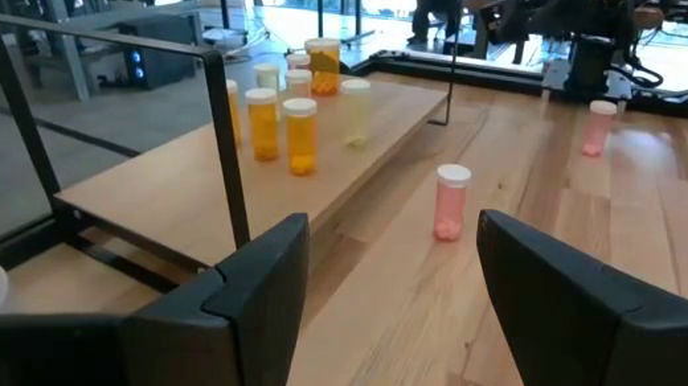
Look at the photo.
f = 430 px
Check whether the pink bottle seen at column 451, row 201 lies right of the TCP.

Yes

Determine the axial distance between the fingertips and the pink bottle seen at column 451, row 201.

Around 8.3 inches to go.

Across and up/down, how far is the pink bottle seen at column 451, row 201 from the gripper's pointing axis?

It's 2.6 inches right and 3.7 inches down.

